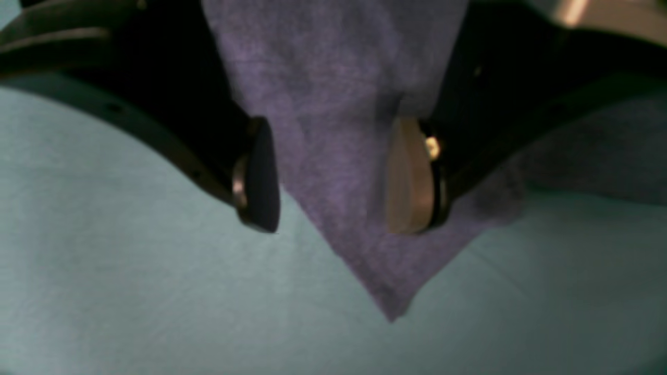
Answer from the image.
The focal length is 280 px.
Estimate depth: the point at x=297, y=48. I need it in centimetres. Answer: 21.0 centimetres
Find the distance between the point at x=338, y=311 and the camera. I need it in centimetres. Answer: 22.0 centimetres
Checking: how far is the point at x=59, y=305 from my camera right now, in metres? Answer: 0.176 metres
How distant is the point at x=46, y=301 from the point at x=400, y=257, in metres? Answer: 0.242 metres
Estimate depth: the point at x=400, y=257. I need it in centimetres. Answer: 22.6 centimetres
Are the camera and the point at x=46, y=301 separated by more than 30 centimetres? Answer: no
